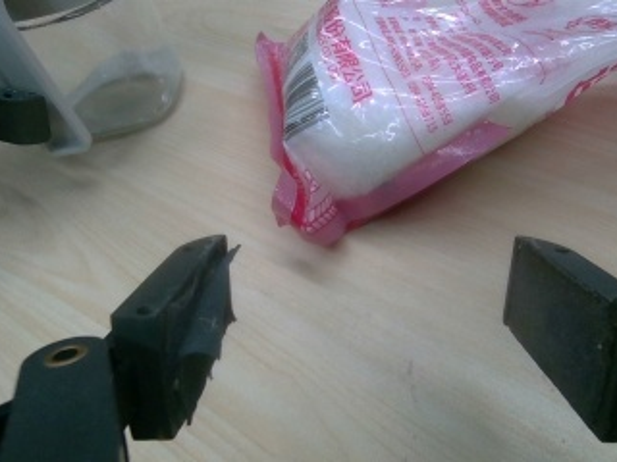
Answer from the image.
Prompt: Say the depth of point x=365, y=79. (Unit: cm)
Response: 14.8 centimetres

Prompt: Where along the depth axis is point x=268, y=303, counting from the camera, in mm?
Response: 159 millimetres

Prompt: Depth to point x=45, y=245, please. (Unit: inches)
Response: 7.9 inches

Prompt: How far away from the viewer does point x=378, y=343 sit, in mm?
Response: 141 millimetres

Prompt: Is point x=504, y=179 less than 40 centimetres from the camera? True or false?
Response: true

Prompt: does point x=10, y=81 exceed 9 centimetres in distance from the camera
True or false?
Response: true

